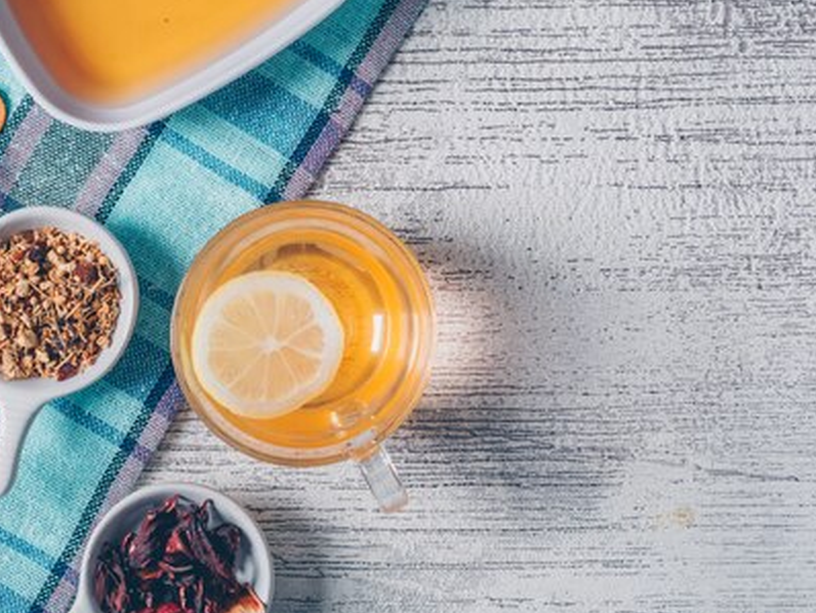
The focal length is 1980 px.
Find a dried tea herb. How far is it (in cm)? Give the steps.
Pixel: (175, 581)
Edges: (93, 593), (234, 568)
Apparent span = sqrt((234 - 93)^2 + (593 - 568)^2) = 143 px
Real span: about 5.4 cm
Depth = focal length * real span / apparent span = 1980 * 5.4 / 143 = 74.8 cm
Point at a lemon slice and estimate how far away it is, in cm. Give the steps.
Pixel: (265, 343)
Edges: (197, 380), (333, 308)
Apparent span = sqrt((333 - 197)^2 + (380 - 308)^2) = 154 px
Real span: about 5.4 cm
Depth = focal length * real span / apparent span = 1980 * 5.4 / 154 = 69.4 cm
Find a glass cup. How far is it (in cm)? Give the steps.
Pixel: (365, 318)
Edges: (279, 203), (386, 511)
Apparent span = sqrt((386 - 279)^2 + (511 - 203)^2) = 326 px
Real span: about 12.1 cm
Depth = focal length * real span / apparent span = 1980 * 12.1 / 326 = 73.5 cm
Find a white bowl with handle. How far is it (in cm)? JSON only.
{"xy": [37, 390], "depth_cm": 73.3}
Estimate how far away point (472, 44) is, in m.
0.755
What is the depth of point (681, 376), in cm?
76.5
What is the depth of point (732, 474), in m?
0.768
